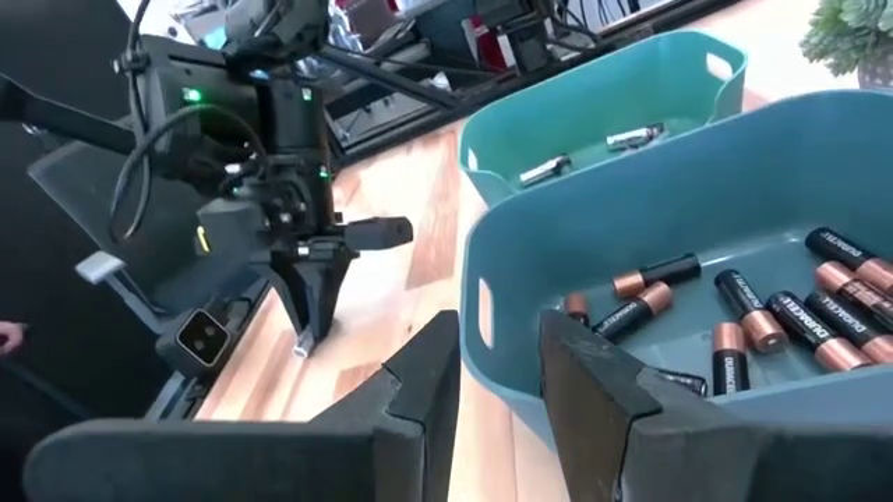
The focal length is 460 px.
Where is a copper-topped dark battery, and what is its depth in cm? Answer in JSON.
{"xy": [674, 271], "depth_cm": 26.1}
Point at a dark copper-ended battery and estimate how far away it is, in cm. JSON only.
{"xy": [768, 335], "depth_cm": 20.4}
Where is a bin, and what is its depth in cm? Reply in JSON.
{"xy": [723, 194], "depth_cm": 25.1}
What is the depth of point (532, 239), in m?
0.275
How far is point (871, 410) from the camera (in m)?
0.143
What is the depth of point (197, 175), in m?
0.313
